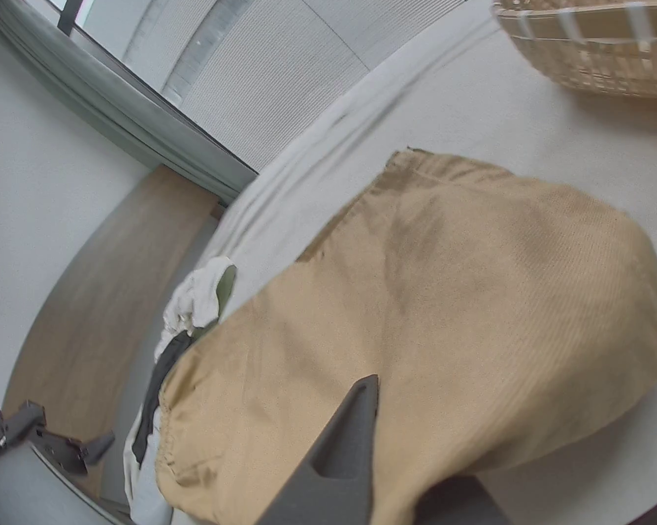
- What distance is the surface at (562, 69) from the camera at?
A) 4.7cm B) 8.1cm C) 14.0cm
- B
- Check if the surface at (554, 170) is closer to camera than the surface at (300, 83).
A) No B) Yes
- B
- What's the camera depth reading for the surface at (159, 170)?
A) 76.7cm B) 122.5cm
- B
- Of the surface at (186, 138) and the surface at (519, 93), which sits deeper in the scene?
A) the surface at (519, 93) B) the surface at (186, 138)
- B
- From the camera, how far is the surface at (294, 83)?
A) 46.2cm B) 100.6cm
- B
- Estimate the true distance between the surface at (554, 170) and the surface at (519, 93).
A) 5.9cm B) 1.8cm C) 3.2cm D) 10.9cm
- D
